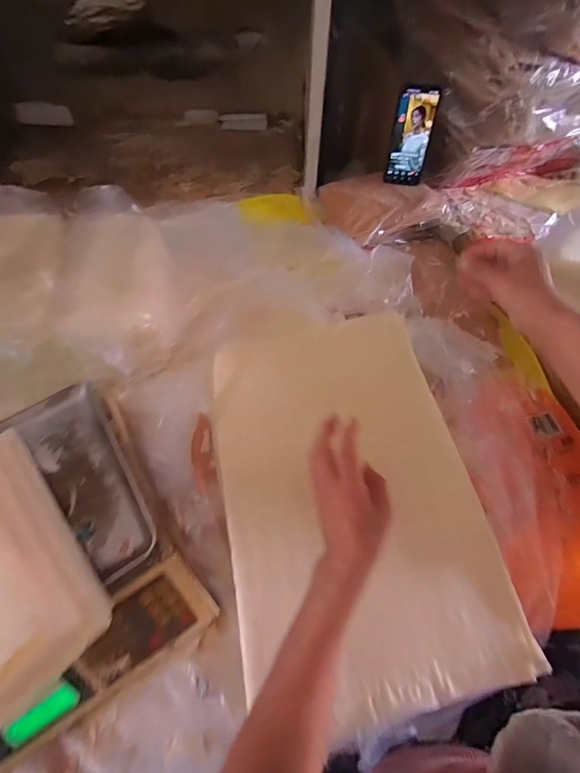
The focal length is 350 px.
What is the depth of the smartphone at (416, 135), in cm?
68.6
